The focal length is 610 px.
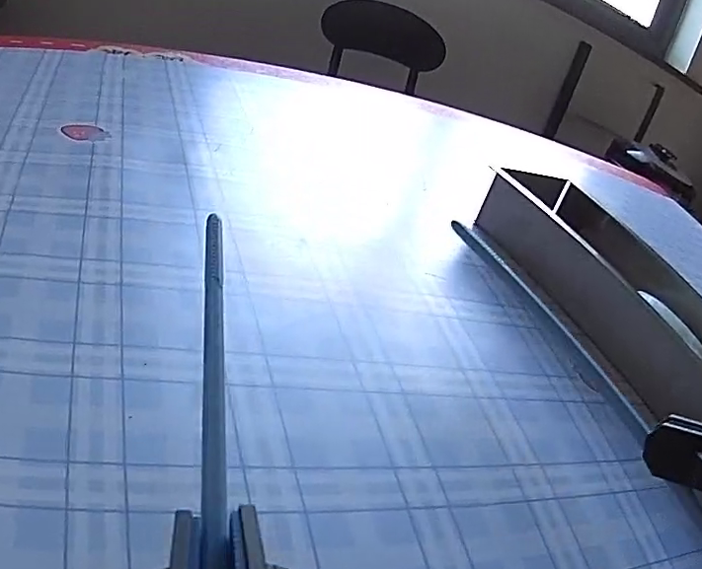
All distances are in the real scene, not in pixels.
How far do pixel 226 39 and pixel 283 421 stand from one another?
1164mm

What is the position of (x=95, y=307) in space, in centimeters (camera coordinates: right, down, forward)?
(-9.2, 0.7, 20.6)

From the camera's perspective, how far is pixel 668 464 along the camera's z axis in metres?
0.184

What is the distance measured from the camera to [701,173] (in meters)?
1.877

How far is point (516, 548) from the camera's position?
18.3 cm

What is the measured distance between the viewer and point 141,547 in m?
0.138

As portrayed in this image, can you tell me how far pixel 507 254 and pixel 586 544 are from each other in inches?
8.07

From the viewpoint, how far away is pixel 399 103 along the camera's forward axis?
0.586 meters

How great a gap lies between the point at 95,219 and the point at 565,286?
0.250 meters

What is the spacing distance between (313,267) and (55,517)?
0.167 meters

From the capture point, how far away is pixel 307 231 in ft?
0.993

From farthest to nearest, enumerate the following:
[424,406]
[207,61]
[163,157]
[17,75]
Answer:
[207,61] → [17,75] → [163,157] → [424,406]

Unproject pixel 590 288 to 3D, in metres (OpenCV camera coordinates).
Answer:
(0.133, -0.002, 0.317)

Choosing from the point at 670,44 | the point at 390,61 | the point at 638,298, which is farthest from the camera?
the point at 670,44

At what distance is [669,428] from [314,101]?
1.297 ft

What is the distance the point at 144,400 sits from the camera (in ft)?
0.586

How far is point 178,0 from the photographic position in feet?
3.625

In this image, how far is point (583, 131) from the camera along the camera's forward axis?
163.2 cm

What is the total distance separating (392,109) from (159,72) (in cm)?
21.3

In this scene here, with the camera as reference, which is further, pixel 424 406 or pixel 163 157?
pixel 163 157

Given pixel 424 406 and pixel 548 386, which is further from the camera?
pixel 548 386

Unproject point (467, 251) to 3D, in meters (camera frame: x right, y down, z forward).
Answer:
(0.068, -0.020, 0.351)

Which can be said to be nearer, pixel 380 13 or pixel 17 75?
pixel 17 75
